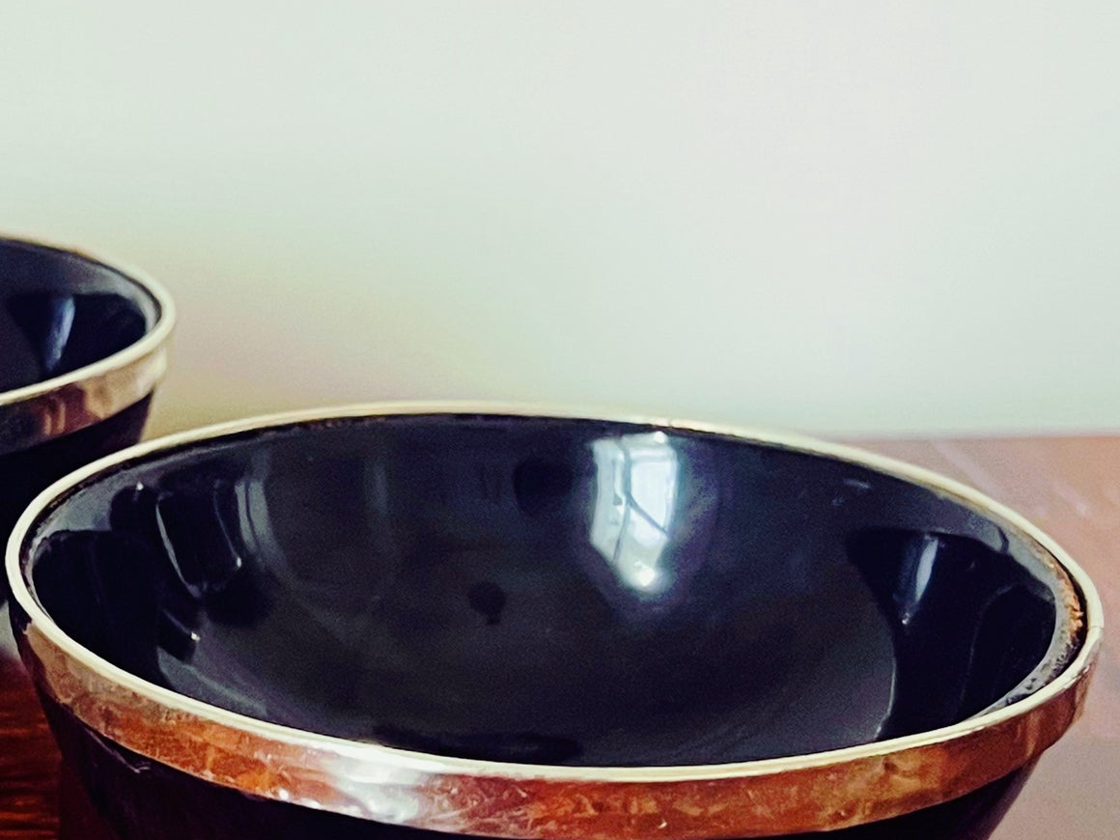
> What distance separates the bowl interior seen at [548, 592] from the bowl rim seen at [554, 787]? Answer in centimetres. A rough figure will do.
Approx. 11 centimetres.
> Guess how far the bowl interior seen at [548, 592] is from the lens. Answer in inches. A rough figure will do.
Approx. 18 inches.
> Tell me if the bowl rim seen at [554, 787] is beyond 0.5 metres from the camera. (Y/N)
N.
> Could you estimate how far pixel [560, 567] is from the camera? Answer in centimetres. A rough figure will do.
Approx. 45 centimetres.
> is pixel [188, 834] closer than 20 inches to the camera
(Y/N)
Y.
